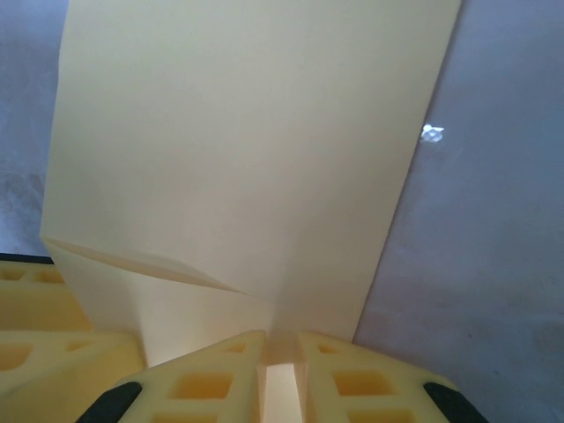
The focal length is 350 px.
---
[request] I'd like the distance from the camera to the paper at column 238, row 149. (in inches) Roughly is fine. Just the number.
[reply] 3
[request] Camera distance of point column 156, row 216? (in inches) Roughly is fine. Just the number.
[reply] 4
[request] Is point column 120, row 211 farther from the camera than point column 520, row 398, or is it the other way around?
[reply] point column 120, row 211
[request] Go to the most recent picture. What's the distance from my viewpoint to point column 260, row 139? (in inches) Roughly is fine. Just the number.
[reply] 3
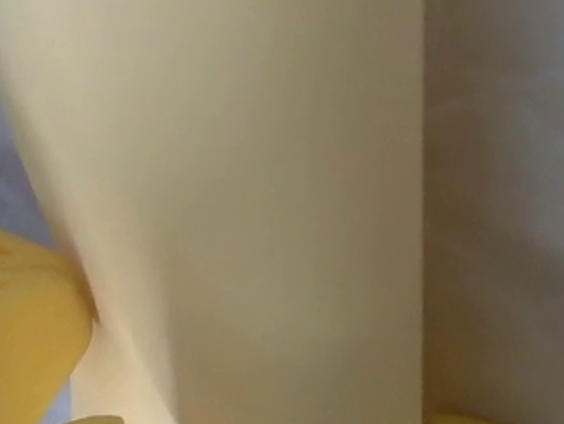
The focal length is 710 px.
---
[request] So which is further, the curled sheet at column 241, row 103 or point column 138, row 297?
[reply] point column 138, row 297
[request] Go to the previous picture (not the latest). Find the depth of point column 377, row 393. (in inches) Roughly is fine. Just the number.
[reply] 3
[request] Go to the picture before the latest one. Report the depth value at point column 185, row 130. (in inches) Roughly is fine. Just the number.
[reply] 3
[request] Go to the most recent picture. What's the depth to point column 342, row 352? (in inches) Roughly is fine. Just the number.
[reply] 3
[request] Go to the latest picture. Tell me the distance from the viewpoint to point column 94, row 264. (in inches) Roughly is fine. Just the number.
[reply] 5
